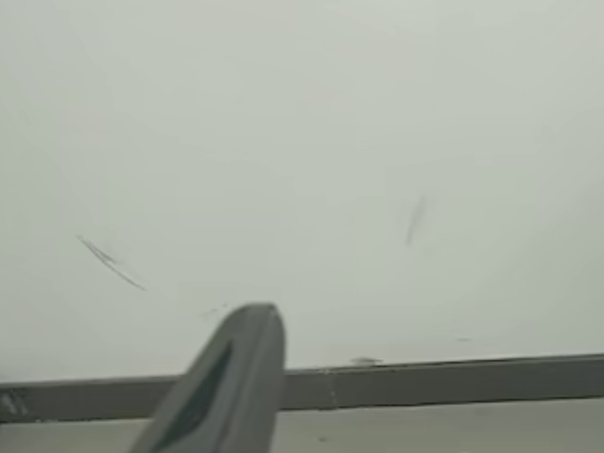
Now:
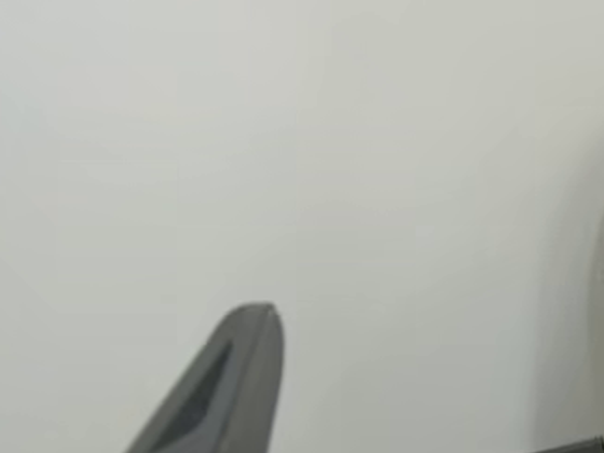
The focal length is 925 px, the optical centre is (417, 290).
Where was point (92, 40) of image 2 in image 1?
out of view
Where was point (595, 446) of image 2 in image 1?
out of view
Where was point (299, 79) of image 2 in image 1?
out of view
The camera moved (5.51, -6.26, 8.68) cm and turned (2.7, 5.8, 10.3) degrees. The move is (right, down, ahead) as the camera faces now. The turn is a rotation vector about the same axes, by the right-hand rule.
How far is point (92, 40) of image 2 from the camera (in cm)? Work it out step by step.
Same point in image 1: out of view, so can't triangulate
Estimated depth ≈ 45.4 cm
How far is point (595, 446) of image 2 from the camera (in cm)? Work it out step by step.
Same point in image 1: out of view, so can't triangulate
Estimated depth ≈ 64.8 cm
